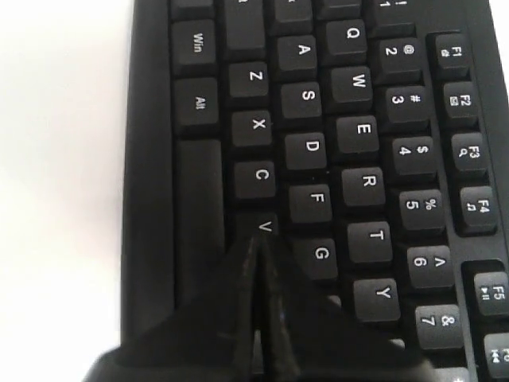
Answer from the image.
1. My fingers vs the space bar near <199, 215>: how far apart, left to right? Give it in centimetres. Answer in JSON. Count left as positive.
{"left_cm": 2.1}
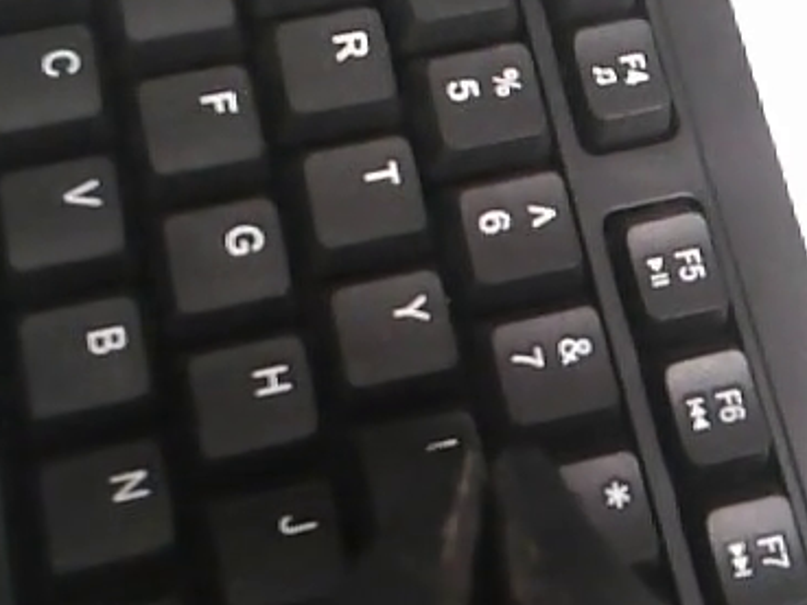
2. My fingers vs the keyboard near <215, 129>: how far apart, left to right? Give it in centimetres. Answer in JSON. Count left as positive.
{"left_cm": 3.5}
